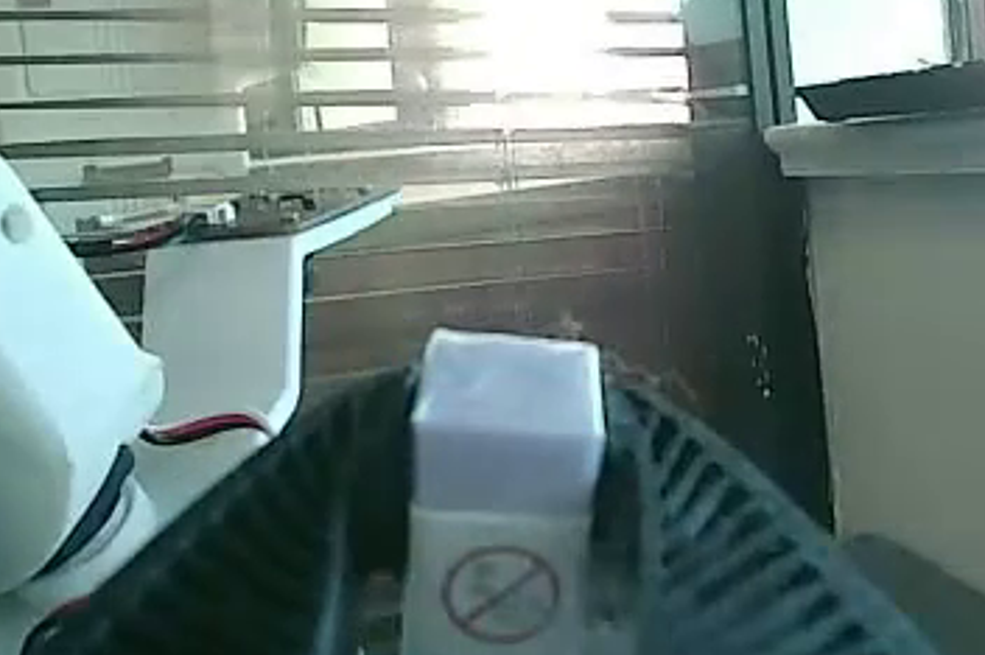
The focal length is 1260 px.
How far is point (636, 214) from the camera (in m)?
0.794
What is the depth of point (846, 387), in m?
0.783
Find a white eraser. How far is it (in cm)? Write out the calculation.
Position in the image: (505, 544)
Opposite edges: (403, 582), (584, 592)
Span in the image = √((584 - 403)² + (592 - 582)²) = 181 px
Real span ≈ 1.6 cm
Depth = focal length × real span / span in the image = 1260 × 1.6 / 181 = 11.1 cm
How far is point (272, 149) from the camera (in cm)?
69.0
